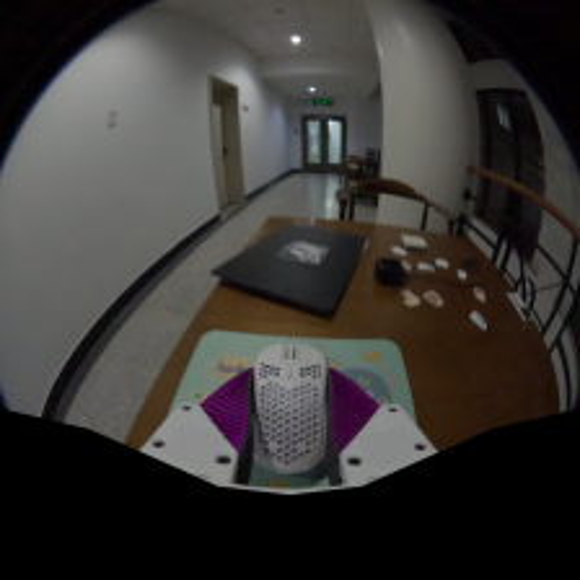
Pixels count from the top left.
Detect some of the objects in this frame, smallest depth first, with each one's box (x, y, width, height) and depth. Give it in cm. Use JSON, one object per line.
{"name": "green mouse pad", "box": [171, 331, 246, 158], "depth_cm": 24.8}
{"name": "small sticker", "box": [469, 311, 18, 20], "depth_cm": 30.0}
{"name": "small sticker", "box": [422, 290, 21, 18], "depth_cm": 35.4}
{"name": "small sticker", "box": [401, 290, 21, 18], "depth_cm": 35.6}
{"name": "small black box", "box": [375, 259, 32, 26], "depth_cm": 37.1}
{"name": "black laptop", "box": [212, 225, 156, 91], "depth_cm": 41.4}
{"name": "wooden chair", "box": [350, 179, 108, 57], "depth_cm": 113.8}
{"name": "glass double door", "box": [303, 117, 44, 56], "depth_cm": 546.1}

